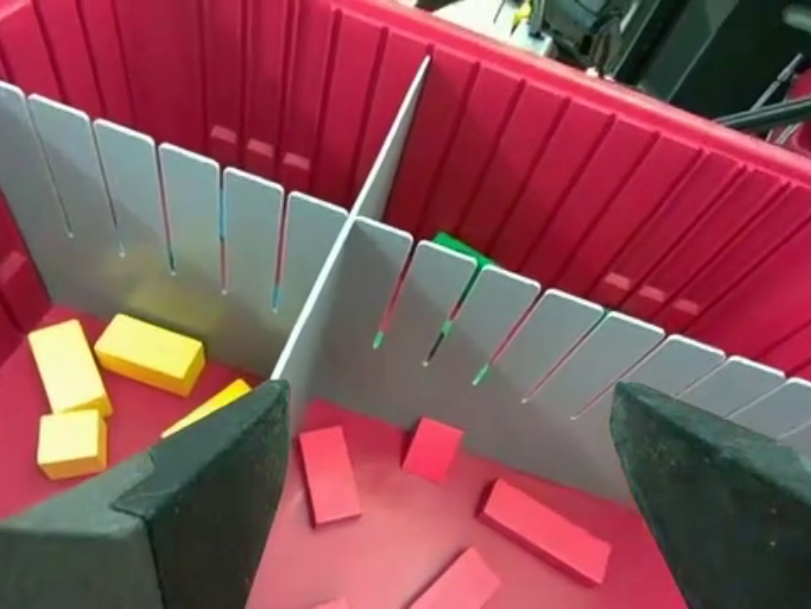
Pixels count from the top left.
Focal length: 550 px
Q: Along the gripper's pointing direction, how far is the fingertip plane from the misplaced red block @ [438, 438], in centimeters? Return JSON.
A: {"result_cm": 23.1}
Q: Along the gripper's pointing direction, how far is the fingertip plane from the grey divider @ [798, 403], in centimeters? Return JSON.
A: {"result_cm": 14.5}
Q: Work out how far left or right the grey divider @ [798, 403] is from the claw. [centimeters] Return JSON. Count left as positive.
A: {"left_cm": -18.9}
